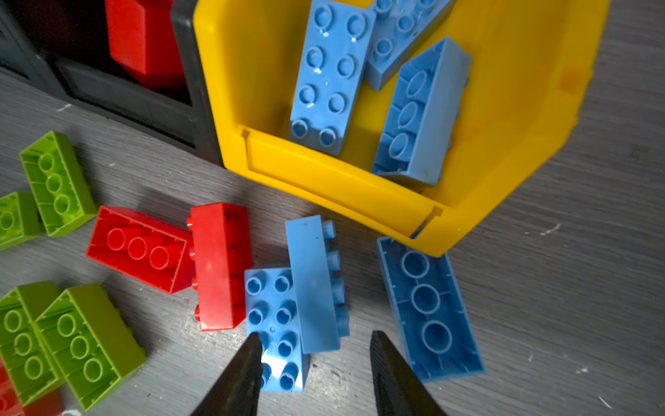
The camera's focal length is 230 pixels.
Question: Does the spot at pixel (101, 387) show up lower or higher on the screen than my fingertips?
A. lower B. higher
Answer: A

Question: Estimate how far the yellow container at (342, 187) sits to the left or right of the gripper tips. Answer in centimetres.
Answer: right by 1.3 centimeters

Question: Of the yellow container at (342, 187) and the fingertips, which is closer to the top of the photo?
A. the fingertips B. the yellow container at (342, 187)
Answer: B

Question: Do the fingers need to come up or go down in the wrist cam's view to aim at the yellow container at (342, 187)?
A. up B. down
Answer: A

